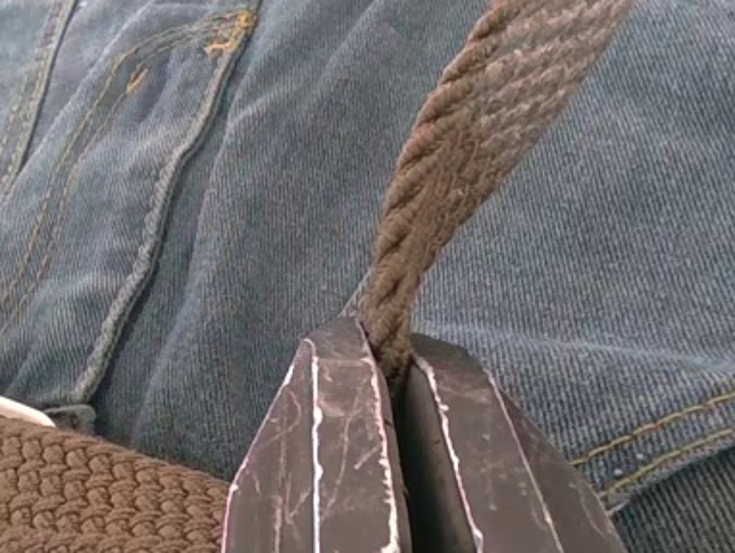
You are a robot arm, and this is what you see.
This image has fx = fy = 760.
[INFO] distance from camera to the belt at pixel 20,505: 125 millimeters
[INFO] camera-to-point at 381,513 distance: 62 millimeters
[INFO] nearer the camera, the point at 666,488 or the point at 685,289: the point at 666,488
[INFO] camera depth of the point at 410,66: 189 millimeters
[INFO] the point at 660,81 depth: 165 millimeters
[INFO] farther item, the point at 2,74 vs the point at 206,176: the point at 2,74
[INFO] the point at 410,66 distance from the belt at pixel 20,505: 132 millimeters
